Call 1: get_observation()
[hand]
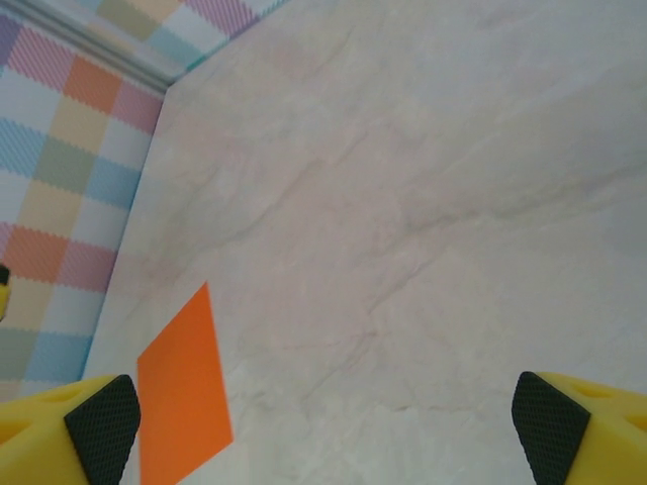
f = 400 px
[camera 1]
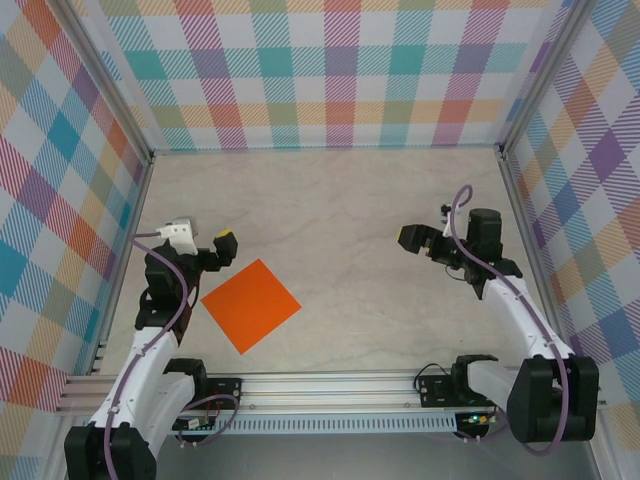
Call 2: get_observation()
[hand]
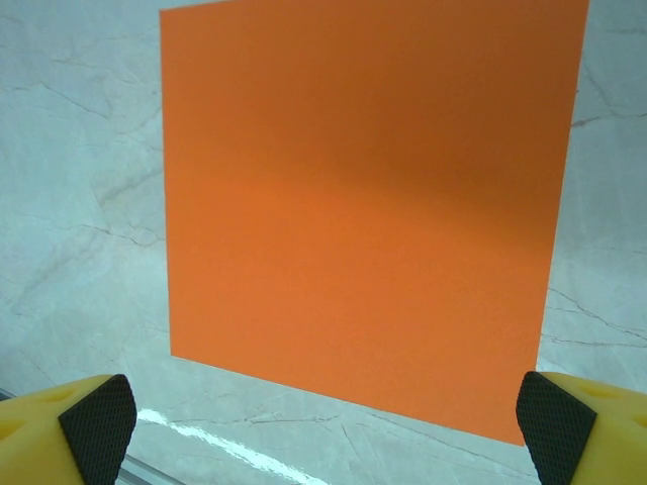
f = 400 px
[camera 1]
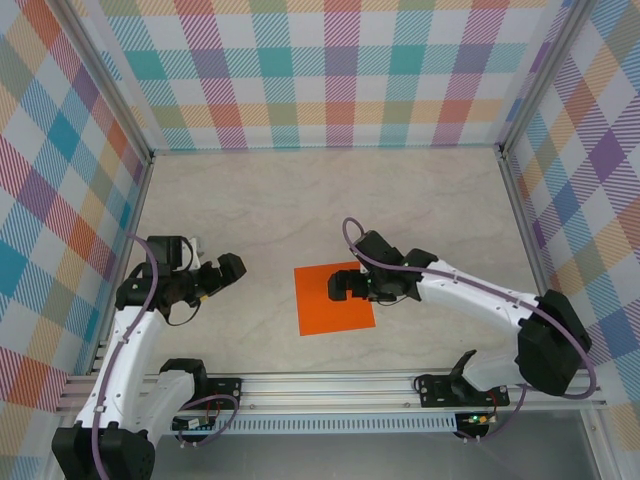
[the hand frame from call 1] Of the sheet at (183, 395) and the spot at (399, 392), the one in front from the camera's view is the spot at (399, 392).
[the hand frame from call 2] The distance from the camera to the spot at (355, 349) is 19 centimeters.
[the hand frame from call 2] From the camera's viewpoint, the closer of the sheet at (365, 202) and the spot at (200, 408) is the sheet at (365, 202).
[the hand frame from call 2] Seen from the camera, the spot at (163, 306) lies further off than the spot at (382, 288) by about 5 centimeters.
